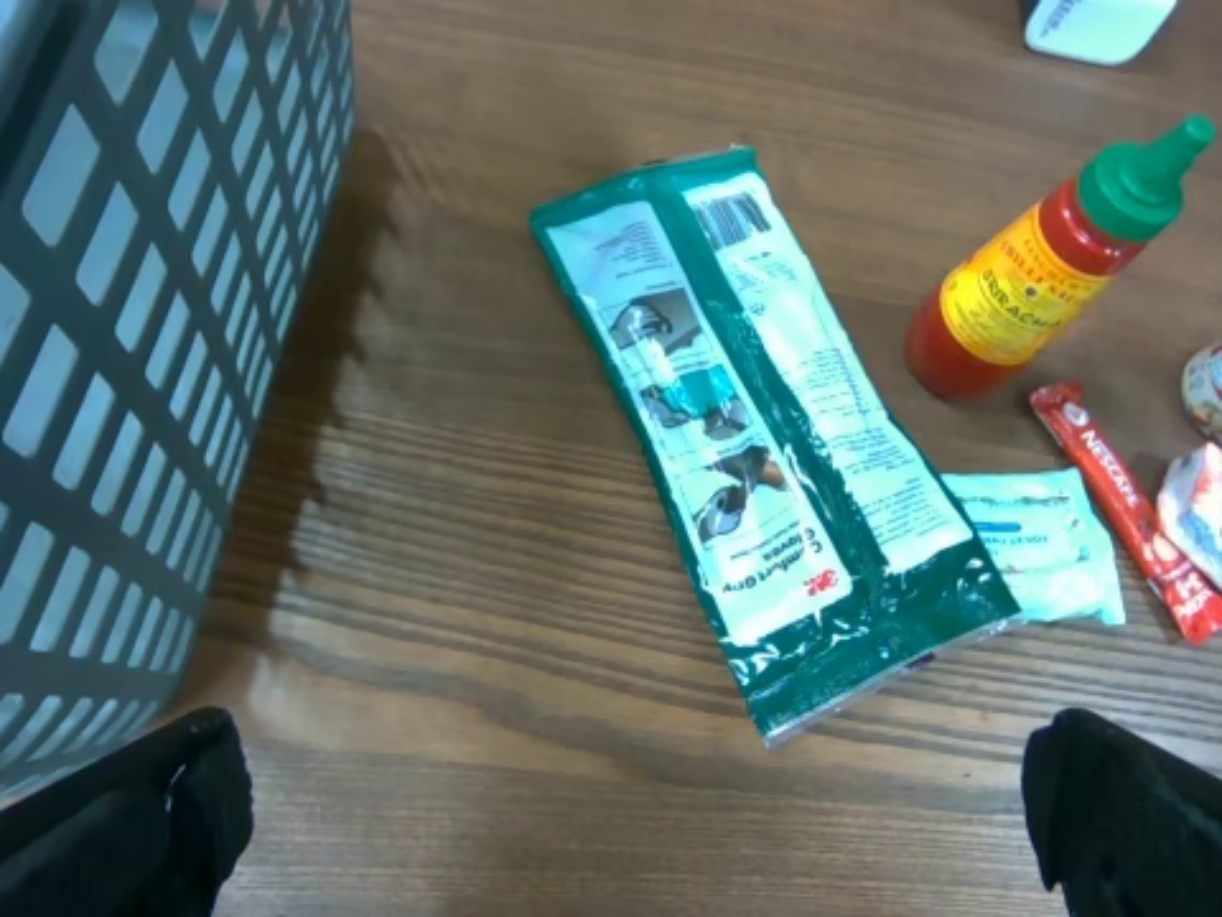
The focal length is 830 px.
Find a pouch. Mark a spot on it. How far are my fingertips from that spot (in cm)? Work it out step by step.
Where the fingertips would meet: at (641, 752), depth ≈ 9.5 cm
Pouch: at (775, 436), depth ≈ 40.3 cm
Forward = object depth - fingertip depth = 40.3 - 9.5 = 30.8 cm
Right of the fingertips ≈ 6.2 cm
Down from the fingertips ≈ -4.5 cm
Distance = √(forward² + right² + down²) = √(30.8² + 6.2² + (-4.5)²) = 31.7 cm
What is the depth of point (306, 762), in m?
0.341
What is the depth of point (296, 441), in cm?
38.6
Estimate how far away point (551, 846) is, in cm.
34.6
